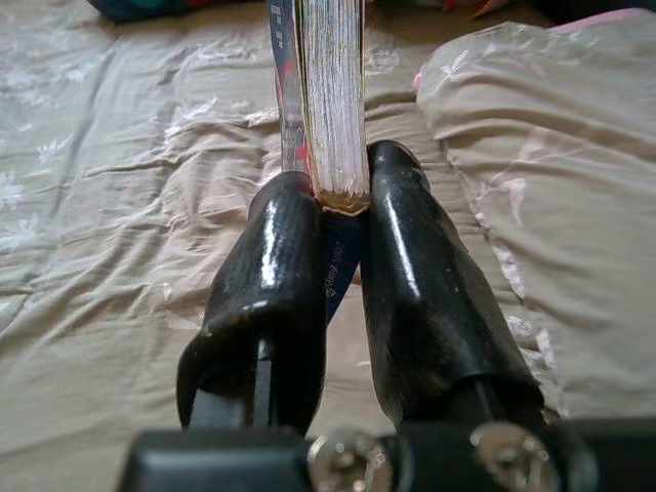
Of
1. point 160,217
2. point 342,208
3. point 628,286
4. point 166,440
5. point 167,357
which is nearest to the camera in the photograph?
point 166,440

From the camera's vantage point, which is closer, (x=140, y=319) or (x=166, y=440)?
(x=166, y=440)

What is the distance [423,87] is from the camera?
2.074ft

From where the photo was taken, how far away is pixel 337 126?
0.081 metres

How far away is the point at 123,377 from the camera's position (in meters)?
0.409

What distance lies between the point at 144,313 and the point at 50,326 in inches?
4.02

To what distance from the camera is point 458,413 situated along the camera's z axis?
6.9 centimetres

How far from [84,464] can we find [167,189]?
13.95 inches

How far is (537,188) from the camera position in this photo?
0.430m

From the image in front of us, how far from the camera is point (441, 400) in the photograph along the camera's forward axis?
72mm

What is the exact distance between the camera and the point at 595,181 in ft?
1.340

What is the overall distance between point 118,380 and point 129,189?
29.2 cm

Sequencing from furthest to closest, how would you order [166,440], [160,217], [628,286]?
1. [160,217]
2. [628,286]
3. [166,440]

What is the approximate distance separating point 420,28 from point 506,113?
1.489 ft

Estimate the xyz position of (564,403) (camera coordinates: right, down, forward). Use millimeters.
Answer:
(205, 140, 348)

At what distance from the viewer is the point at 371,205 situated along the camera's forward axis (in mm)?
76

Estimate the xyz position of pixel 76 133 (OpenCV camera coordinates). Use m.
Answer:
(-0.417, -0.179, 0.680)

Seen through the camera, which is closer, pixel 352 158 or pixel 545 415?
pixel 352 158

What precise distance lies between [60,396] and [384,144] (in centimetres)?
45.0

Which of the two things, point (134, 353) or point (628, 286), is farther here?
point (134, 353)

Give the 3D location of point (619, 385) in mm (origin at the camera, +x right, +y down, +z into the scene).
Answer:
(228, 112, 313)

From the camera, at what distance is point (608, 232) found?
37.2 centimetres

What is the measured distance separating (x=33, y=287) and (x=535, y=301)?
56.1 centimetres
